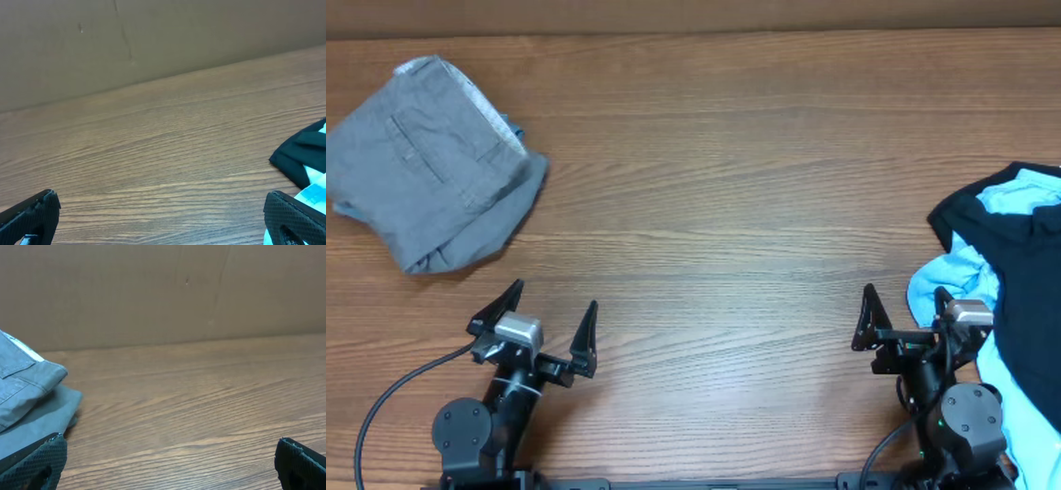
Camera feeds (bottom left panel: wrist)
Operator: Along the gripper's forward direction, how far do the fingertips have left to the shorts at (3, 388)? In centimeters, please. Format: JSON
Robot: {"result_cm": 14.7}
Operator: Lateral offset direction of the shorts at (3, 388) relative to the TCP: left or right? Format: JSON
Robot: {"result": "left"}
